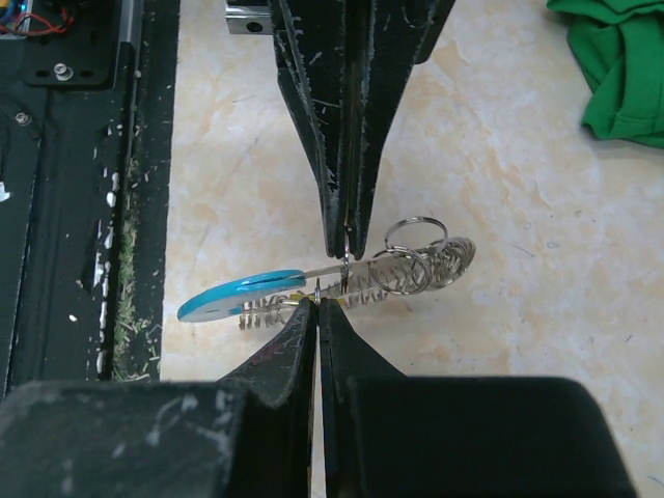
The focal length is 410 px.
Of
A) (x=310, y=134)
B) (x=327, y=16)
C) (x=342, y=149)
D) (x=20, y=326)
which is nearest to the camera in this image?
(x=327, y=16)

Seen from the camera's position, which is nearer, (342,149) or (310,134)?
(342,149)

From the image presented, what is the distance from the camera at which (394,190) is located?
335 mm

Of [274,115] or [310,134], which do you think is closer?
[310,134]

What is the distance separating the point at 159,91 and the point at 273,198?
0.486 feet

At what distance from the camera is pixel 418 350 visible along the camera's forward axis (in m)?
0.306

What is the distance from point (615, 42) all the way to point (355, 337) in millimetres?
380

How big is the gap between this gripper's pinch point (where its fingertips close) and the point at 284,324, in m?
0.163

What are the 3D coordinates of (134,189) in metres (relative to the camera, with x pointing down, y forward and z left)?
(-0.052, 0.336, 0.164)

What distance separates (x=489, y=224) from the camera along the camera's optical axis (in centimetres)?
33.1

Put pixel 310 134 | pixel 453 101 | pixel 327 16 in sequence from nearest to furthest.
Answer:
pixel 327 16
pixel 310 134
pixel 453 101

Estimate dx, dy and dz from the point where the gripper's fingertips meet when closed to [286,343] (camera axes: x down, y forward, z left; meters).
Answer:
(0.002, -0.050, 0.007)

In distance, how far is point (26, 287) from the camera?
0.300 meters

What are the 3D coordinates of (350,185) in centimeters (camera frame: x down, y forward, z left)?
(-2.1, 13.0, -0.6)

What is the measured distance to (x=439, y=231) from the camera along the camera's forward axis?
0.328m

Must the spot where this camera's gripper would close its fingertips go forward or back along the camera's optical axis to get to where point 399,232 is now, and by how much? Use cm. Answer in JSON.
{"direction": "forward", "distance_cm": 17.7}

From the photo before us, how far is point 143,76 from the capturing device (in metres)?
0.363

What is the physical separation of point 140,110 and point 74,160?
0.234 ft

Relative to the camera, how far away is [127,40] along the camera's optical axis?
0.354 m

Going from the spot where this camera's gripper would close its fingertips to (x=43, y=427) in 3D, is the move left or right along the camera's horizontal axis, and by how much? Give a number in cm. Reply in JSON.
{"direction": "left", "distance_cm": 1.9}

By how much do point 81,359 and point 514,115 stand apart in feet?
1.314

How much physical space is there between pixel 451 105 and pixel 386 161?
0.266ft

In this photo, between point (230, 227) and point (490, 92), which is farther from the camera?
point (490, 92)

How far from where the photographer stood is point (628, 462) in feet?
0.966

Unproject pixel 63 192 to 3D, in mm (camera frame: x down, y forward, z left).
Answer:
(-47, 319, 212)

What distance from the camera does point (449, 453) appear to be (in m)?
0.031

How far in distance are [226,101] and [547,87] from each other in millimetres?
286
